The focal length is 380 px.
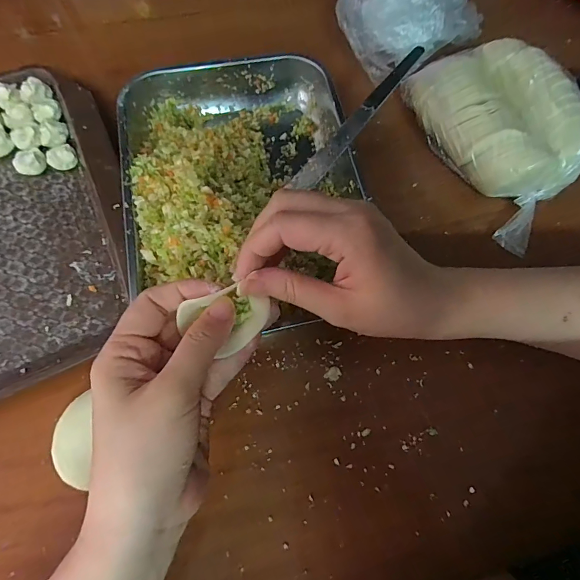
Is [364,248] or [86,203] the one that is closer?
[364,248]

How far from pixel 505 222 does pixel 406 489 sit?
23.2cm

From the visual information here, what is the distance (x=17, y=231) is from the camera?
33.4cm

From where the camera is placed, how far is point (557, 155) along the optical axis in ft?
0.981

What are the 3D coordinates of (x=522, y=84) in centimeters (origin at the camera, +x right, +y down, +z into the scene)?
(20.3, -17.9, 31.5)

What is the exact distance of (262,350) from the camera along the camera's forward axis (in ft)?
0.967

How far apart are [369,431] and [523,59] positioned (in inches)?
13.71

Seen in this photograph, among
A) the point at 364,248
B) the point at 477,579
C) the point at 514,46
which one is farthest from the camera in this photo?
the point at 514,46

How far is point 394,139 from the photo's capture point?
0.359 metres

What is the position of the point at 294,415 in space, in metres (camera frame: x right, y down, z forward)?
(0.004, 0.091, 0.279)

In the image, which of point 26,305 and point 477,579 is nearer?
point 477,579

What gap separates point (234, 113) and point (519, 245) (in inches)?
11.54

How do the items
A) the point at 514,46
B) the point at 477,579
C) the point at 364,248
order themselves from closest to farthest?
the point at 364,248, the point at 477,579, the point at 514,46

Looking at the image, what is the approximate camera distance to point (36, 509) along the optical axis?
10.76 inches

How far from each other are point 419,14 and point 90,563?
0.452 metres

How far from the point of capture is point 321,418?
277 mm

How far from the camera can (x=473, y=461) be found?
10.45 inches

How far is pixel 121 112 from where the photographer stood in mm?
326

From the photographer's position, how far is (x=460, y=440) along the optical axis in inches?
10.64

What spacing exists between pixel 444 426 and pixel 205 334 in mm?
188

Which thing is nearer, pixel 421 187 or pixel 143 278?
pixel 143 278

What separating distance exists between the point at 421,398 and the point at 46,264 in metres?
0.315

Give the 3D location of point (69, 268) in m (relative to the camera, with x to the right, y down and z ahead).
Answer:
(-0.177, -0.017, 0.322)
